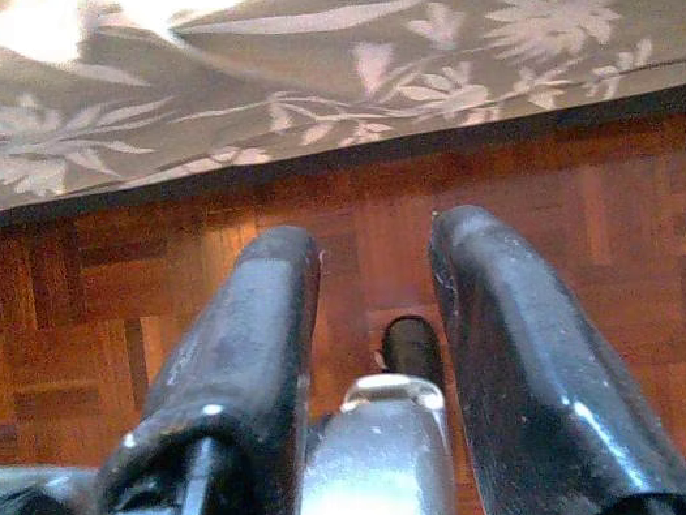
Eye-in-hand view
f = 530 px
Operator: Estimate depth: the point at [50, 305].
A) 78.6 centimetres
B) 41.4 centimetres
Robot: A) 78.6 centimetres
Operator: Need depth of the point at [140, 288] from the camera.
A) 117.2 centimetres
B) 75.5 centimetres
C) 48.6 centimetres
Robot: B) 75.5 centimetres
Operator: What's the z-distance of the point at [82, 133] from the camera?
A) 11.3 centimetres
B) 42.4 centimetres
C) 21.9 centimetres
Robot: B) 42.4 centimetres
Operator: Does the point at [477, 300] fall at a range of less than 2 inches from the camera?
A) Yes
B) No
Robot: B) No
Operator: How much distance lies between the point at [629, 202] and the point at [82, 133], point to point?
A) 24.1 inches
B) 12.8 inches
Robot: A) 24.1 inches
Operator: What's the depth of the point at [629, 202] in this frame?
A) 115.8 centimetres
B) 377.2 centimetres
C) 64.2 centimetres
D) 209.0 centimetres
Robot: C) 64.2 centimetres
